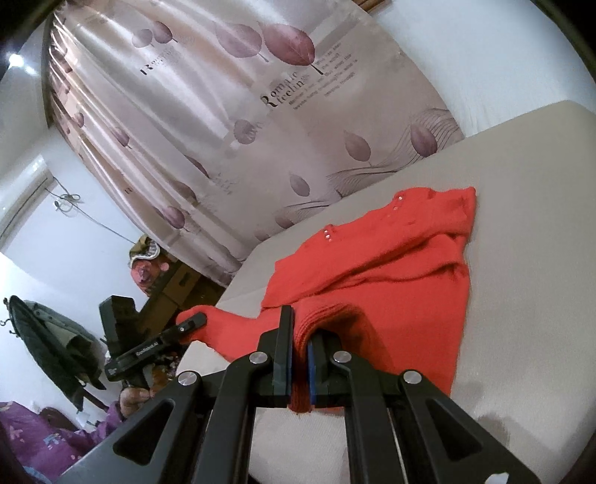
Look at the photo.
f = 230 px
From the viewpoint of this photo, pixel column 228, row 142 is sixty centimetres away.
From the viewpoint of this photo, pixel column 455, row 173 is thirty-one centimetres away.
From the viewpoint of this photo, pixel column 436, row 188 is thirty-two centimetres away.
From the viewpoint of this photo, pixel column 270, row 225 is eighty-two centimetres away.
